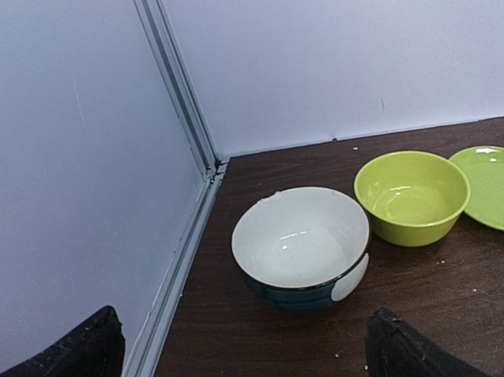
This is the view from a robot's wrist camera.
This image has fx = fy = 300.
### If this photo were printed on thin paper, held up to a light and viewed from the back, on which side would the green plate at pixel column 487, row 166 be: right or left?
left

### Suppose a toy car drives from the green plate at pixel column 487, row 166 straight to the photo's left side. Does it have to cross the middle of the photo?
yes

